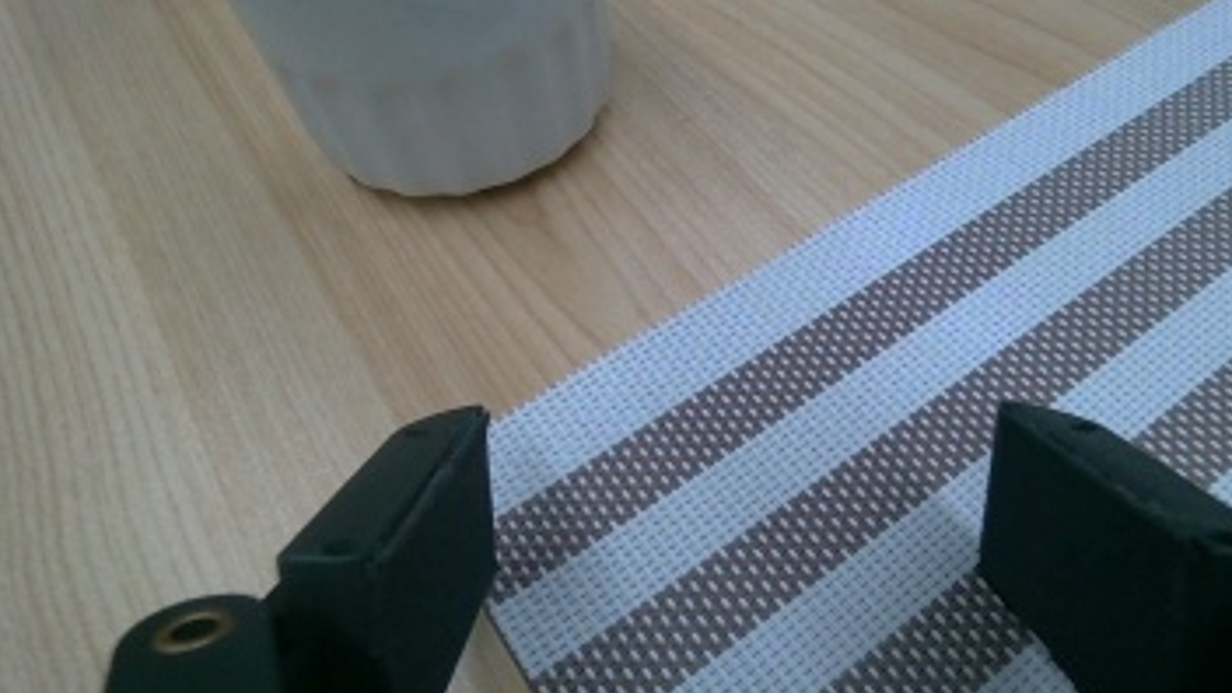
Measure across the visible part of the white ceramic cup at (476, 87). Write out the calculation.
Physical size ≈ 5.6 cm
Opposite edges: (285, 87), (607, 87)
Apparent size = 607 − 285 = 322 px
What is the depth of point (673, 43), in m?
0.168
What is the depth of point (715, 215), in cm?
14.1
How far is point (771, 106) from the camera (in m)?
0.156
